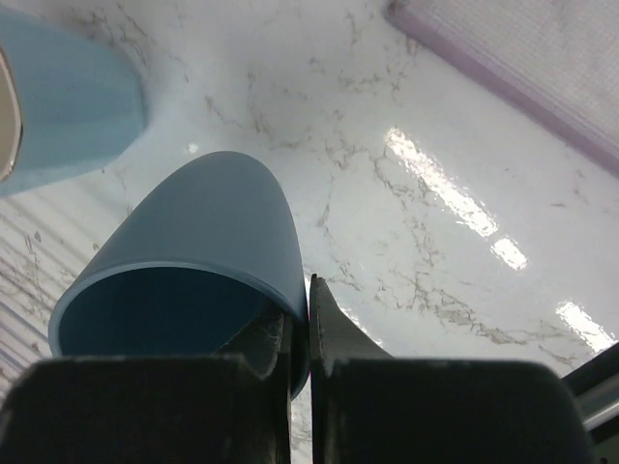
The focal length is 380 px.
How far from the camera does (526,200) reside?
0.765 ft

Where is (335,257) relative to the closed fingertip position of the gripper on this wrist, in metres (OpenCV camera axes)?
(0.021, -0.004, 0.111)

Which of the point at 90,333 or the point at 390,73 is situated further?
the point at 390,73

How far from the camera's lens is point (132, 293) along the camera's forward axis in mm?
144

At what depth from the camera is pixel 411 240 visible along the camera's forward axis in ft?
0.820

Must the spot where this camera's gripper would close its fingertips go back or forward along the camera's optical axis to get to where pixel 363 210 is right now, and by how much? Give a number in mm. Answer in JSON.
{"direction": "forward", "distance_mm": 99}

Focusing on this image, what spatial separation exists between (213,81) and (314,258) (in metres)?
0.132

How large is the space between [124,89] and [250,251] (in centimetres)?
16.8

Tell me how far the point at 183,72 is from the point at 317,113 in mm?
89

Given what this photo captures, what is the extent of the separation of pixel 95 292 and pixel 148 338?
0.030 metres

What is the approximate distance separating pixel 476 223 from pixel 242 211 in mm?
172

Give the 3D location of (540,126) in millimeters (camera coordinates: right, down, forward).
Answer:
(137, -63, 220)

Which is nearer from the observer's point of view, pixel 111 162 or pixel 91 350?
pixel 91 350

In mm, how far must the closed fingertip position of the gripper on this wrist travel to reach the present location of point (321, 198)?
110

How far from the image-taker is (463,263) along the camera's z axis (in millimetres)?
250

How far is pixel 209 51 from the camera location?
231mm

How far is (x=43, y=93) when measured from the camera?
151 mm

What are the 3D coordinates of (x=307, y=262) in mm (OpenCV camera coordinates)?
(0, 21, 264)

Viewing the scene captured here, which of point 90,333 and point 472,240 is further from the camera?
point 472,240

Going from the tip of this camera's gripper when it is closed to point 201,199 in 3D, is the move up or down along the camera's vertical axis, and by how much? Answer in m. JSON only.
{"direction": "up", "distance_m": 0.032}

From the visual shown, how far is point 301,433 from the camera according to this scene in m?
0.102

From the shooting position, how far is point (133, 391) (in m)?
0.032

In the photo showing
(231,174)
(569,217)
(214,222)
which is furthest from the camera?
(569,217)

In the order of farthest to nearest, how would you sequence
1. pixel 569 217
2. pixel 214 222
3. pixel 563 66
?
pixel 569 217 > pixel 563 66 > pixel 214 222

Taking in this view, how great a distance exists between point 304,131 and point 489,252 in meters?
0.144

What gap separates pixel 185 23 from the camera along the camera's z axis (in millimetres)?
228

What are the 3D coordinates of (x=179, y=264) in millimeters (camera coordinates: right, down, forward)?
(-32, 8, 95)
